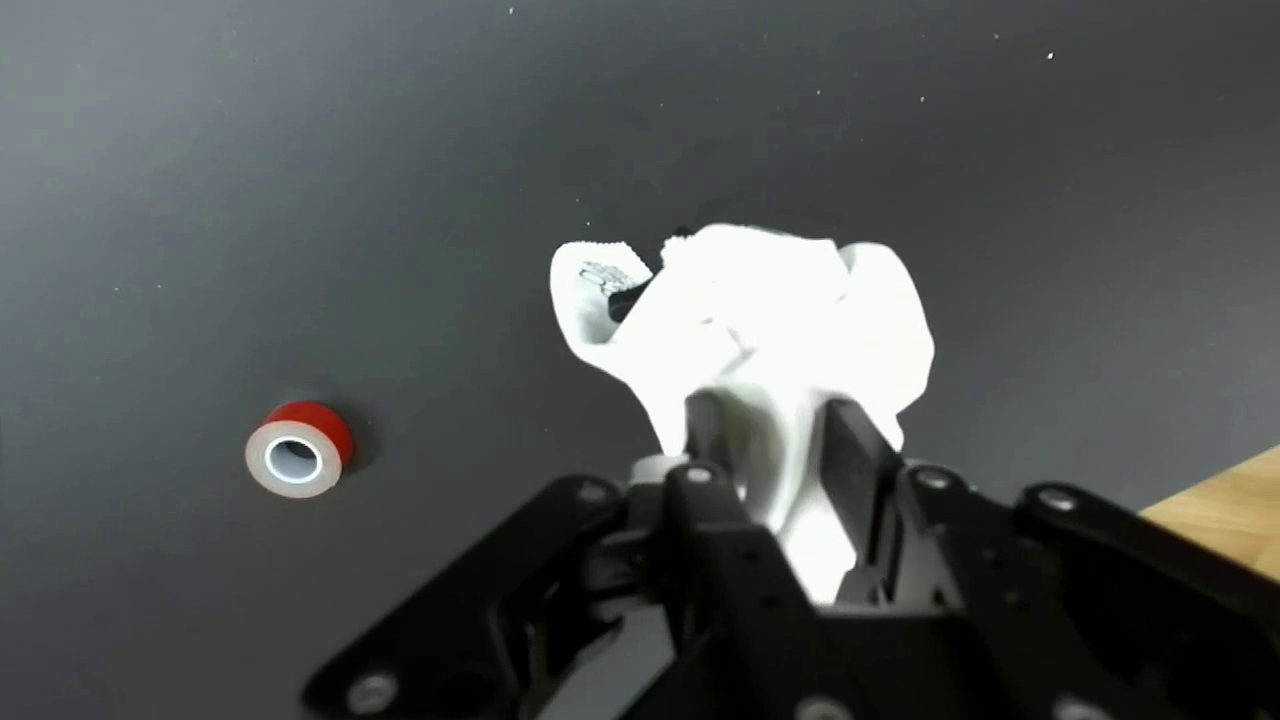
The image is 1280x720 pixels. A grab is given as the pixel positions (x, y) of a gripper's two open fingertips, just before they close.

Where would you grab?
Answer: [[244, 414], [361, 473]]

